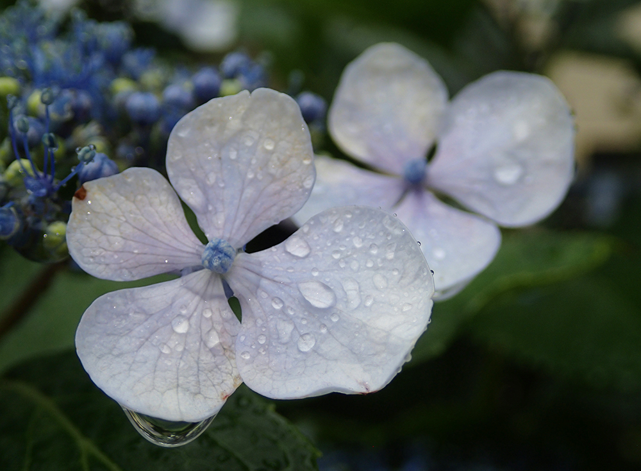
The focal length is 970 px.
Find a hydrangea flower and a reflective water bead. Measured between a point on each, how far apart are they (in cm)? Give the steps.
Hydrangea flower: pixel (277, 289), depth ≈ 8.4 cm
Reflective water bead: pixel (166, 429), depth ≈ 8.2 cm
Offset across the image ≈ 1.5 cm
Depth offset = 8.4 - 8.2 = 0.2 cm
Straight-line distance = √(offset across the image² + depth offset²) = √(1.5² + 0.2²) = 1.5 cm
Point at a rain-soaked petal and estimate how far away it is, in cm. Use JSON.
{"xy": [331, 306], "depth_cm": 8.1}
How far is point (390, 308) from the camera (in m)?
0.081
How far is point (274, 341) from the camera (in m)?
0.082
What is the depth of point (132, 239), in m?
0.083
